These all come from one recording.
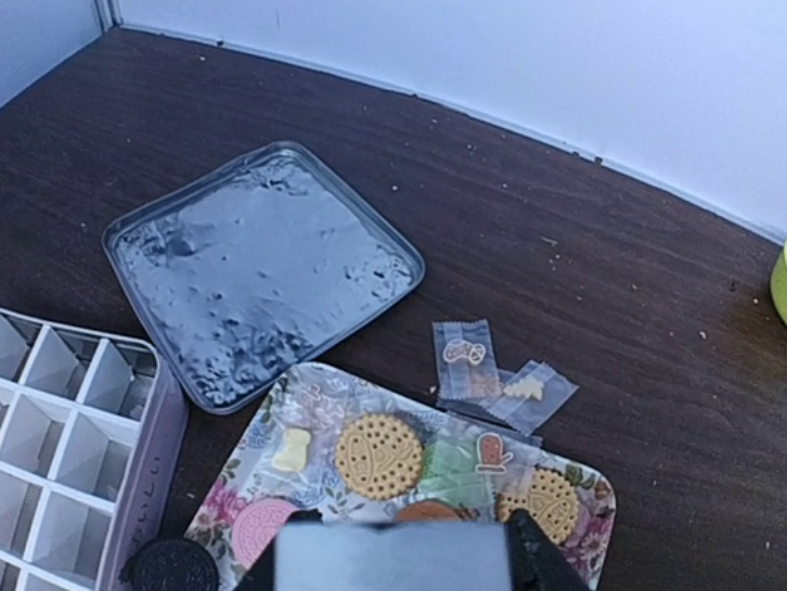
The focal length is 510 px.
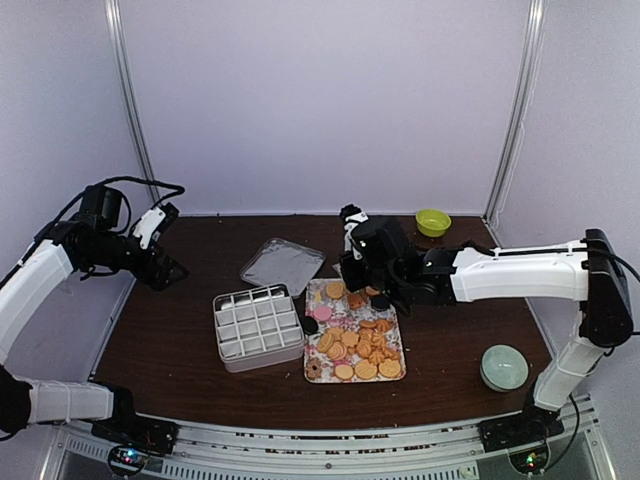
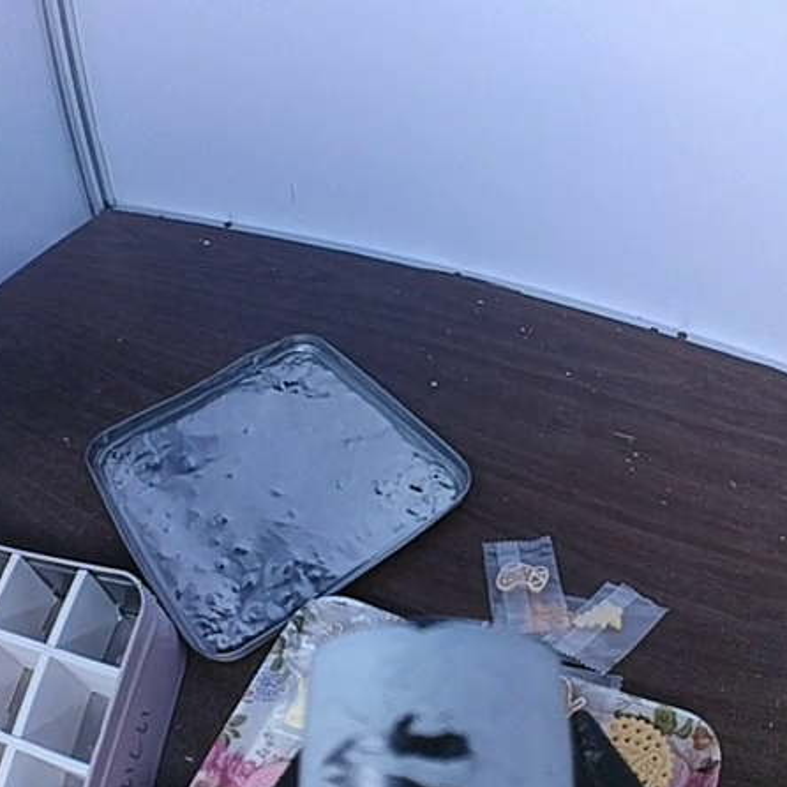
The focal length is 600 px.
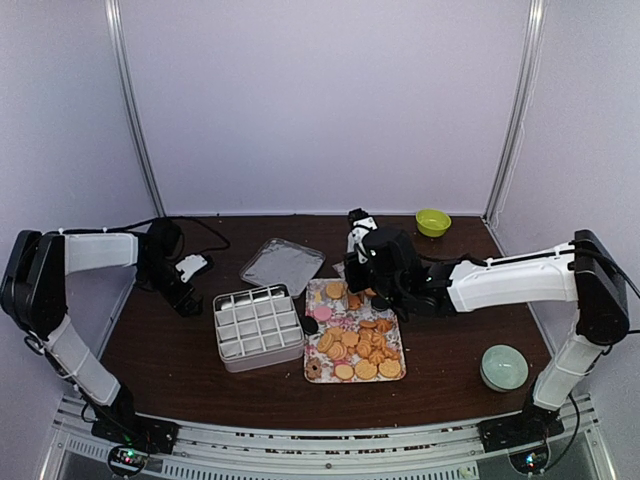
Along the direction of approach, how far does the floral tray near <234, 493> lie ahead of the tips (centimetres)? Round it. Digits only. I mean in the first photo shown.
11
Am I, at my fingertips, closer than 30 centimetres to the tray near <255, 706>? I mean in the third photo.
Yes
